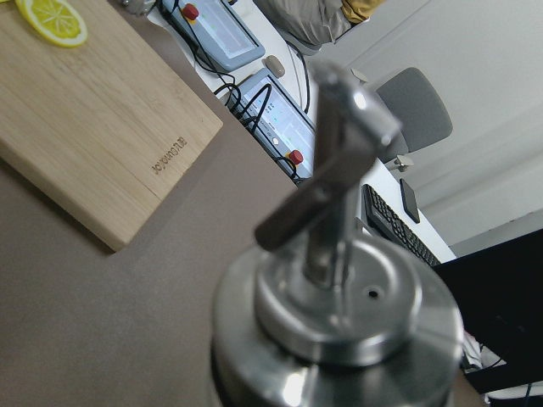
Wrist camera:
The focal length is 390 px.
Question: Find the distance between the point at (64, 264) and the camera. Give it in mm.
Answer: The range from the camera to the point at (64, 264) is 293 mm.

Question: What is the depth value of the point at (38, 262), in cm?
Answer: From the lens, the point at (38, 262) is about 28.0 cm away.

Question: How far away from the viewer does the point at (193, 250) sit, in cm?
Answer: The estimated depth of the point at (193, 250) from the camera is 39.1 cm.

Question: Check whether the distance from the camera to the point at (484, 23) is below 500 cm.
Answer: yep

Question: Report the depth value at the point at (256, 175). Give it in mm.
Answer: The camera is separated from the point at (256, 175) by 531 mm.

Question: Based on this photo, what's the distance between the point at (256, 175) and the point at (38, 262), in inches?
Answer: The 3D distance between the point at (256, 175) and the point at (38, 262) comes to 11.8 in.

